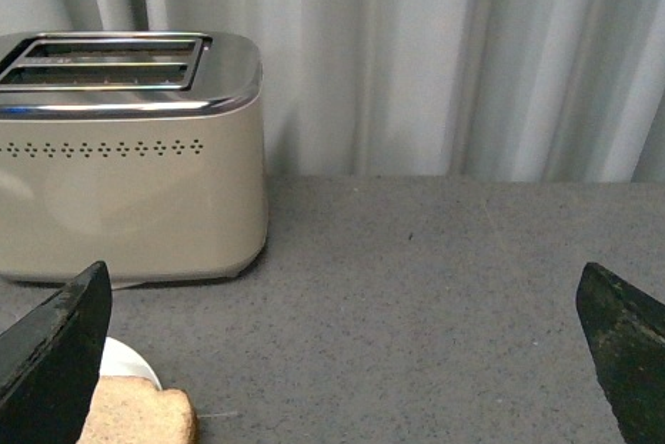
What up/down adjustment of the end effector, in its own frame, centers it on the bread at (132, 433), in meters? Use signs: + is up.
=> -0.254
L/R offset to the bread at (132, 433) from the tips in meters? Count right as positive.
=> -0.103
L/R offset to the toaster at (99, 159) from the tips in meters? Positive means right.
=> -0.145
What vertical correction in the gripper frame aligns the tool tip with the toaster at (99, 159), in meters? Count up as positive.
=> -0.143
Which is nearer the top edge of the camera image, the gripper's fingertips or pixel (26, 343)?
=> the gripper's fingertips
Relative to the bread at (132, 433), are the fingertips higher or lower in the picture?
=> higher
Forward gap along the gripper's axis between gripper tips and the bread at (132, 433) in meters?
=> 0.137
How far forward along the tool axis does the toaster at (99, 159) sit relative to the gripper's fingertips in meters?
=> 0.278
